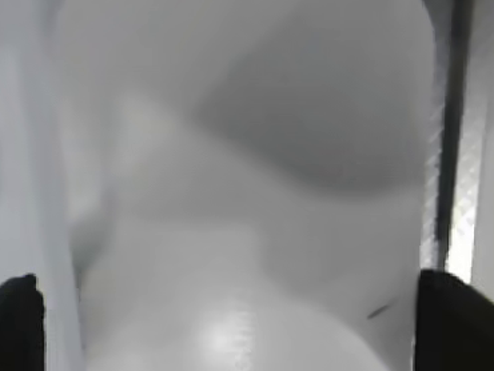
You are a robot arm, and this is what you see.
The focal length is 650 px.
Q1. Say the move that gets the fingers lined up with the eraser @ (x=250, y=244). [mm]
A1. right by 5 and up by 13

